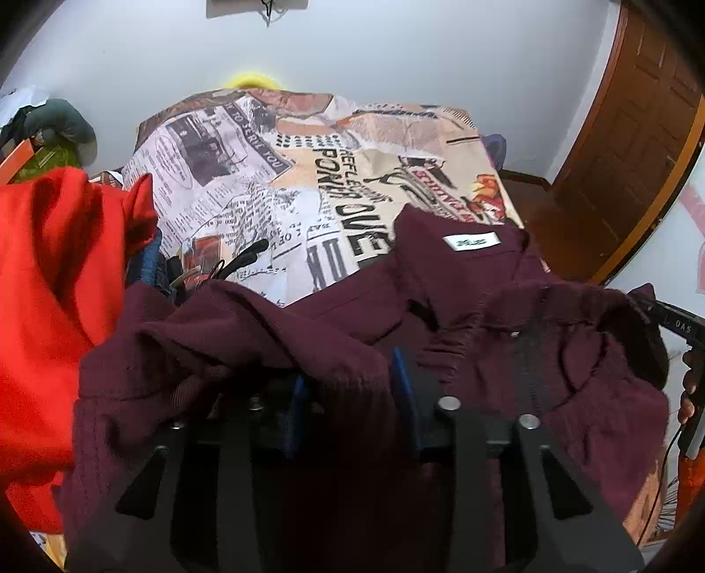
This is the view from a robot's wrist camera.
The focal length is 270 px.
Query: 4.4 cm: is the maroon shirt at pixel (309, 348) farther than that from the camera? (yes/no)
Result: yes
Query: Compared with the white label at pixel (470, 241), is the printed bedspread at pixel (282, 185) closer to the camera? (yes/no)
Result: no
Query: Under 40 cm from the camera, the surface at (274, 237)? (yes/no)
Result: yes
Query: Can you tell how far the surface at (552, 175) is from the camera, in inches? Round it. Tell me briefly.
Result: Along the camera's viewing axis, the surface at (552, 175) is 63 in out.
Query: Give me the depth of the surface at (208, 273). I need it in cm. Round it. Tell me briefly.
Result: The depth of the surface at (208, 273) is 26 cm.
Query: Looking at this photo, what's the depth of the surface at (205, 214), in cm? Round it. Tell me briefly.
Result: Looking through the camera, the surface at (205, 214) is about 31 cm away.
